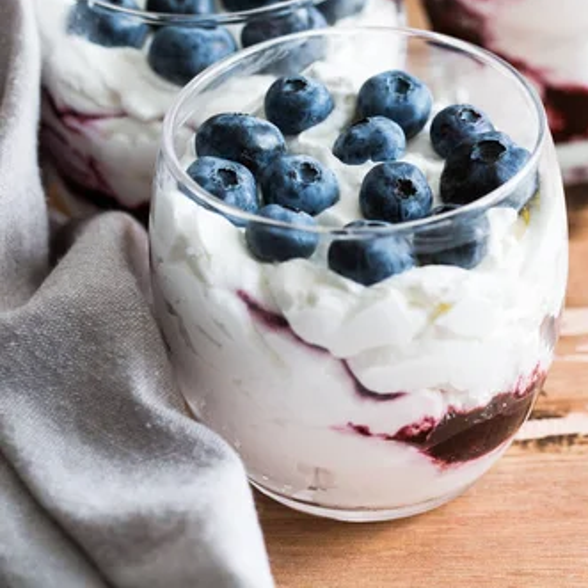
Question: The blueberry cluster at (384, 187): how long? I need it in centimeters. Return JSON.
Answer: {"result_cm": 6.4}

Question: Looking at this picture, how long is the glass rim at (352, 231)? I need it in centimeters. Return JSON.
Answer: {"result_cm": 7.3}

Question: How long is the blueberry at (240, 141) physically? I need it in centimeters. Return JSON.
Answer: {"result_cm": 1.7}

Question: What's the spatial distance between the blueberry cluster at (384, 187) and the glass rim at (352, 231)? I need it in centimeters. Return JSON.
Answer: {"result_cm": 1.6}

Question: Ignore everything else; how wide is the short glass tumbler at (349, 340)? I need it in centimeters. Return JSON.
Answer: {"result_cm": 7.6}

